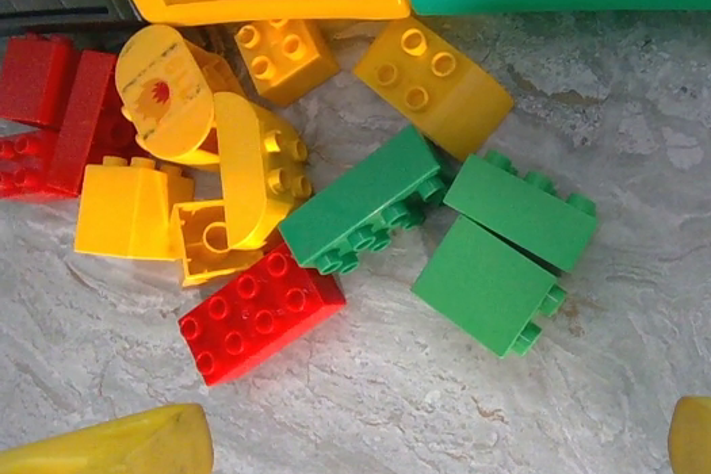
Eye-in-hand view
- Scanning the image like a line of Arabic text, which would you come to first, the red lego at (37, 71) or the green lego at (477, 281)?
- the green lego
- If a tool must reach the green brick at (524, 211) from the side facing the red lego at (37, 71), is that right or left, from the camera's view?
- left
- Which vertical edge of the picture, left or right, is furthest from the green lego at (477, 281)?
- left
